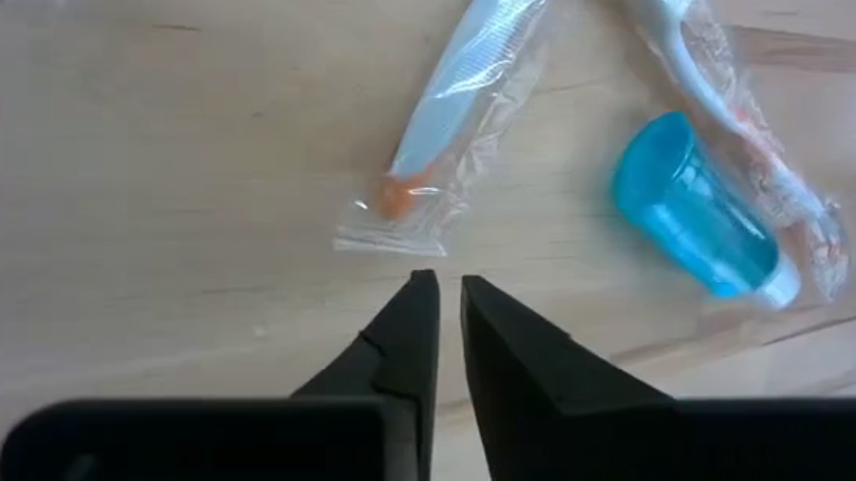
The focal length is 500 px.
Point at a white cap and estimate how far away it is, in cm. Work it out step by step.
Location: (777, 292)
Edges: (769, 305), (794, 264)
Size in pixels = √((794 - 769)² + (305 - 264)²) = 48 px
True size ≈ 1.7 cm
Distance = focal length · true size / size in pixels = 500 · 1.7 / 48 = 17.7 cm
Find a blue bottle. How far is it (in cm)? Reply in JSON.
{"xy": [673, 196], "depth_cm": 14.5}
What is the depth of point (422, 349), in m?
0.071
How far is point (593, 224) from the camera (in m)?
0.159
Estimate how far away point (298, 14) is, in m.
0.108
